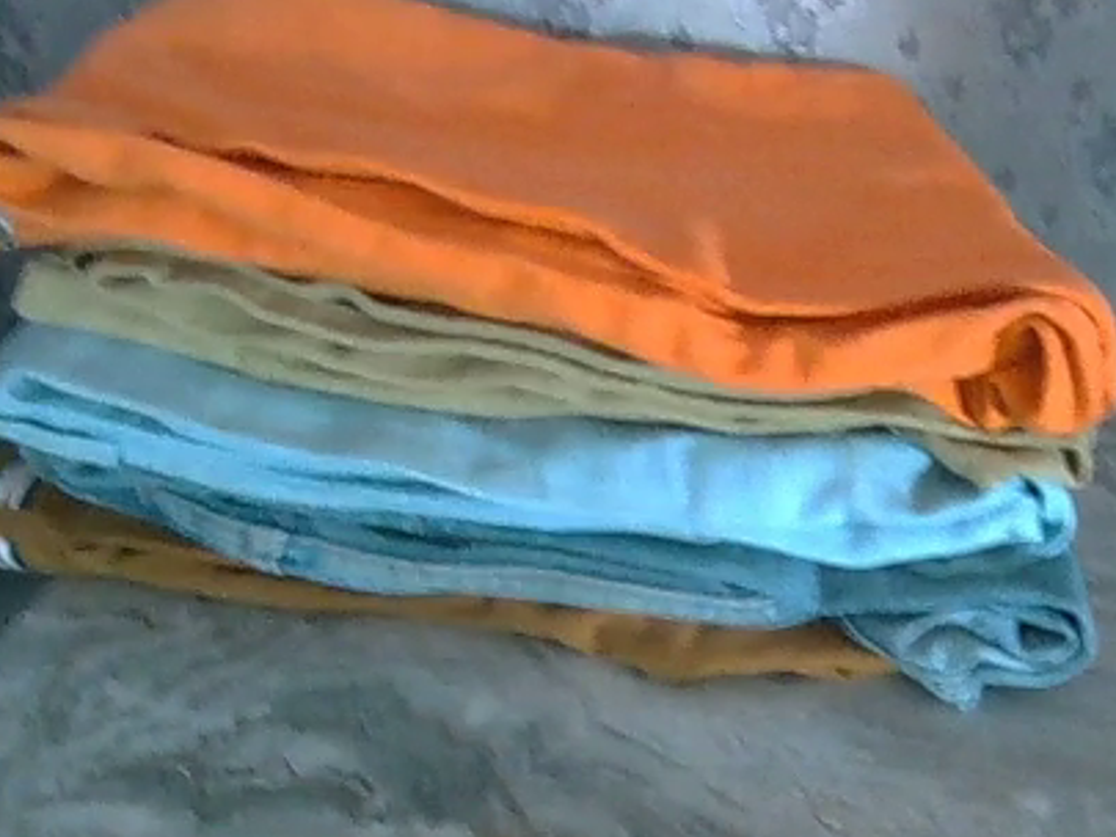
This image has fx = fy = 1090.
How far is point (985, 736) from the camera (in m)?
0.347
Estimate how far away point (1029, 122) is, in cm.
55.6
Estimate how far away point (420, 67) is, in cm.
46.2
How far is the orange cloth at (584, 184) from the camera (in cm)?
33.5
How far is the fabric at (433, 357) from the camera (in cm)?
33.7
